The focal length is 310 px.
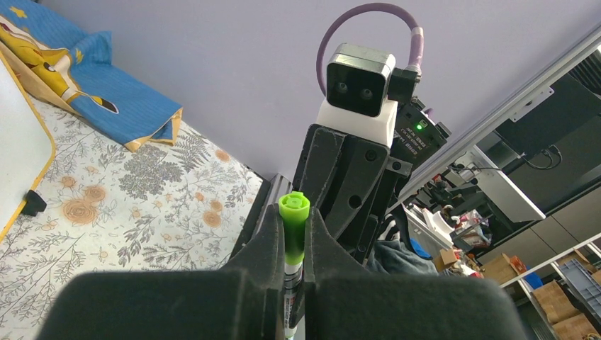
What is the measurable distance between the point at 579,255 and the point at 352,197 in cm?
428.7

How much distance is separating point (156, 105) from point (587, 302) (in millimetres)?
3933

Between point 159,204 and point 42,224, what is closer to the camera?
point 42,224

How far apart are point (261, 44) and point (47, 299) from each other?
24.28 inches

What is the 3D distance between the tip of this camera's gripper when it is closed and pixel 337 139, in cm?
7.6

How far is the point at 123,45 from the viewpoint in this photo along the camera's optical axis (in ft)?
2.447

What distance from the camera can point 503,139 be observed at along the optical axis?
880mm

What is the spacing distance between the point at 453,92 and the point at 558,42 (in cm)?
22.8

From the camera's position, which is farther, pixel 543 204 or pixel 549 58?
pixel 543 204

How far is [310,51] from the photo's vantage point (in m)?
0.717

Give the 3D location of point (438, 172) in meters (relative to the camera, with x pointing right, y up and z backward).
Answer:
(0.363, 0.002, -0.808)

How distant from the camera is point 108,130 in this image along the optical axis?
55.8 cm

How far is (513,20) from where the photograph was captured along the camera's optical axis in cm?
64.4

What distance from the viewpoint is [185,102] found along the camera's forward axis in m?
0.801

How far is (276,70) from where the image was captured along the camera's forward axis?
2.444ft

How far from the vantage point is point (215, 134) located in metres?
0.839

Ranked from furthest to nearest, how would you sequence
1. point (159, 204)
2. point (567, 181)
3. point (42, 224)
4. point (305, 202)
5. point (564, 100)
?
point (567, 181) → point (564, 100) → point (159, 204) → point (42, 224) → point (305, 202)

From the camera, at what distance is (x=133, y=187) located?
52.9 cm

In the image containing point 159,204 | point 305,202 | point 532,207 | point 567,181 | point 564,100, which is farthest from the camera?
point 567,181

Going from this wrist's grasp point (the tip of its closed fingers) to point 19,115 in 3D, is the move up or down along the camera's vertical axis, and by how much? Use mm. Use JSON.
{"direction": "up", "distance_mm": 91}

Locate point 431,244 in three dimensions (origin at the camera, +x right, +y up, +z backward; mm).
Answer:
(579, -320, -1359)

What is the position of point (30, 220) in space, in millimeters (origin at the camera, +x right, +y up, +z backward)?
(-351, -61, -389)

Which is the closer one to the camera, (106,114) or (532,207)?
(106,114)

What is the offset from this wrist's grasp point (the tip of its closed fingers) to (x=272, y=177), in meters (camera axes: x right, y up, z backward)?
(-0.084, 0.007, -0.745)

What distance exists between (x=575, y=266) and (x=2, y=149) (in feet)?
14.340

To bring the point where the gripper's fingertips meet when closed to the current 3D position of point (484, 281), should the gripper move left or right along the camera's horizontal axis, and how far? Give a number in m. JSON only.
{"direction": "right", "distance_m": 0.022}

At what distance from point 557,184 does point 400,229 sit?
4.056 metres
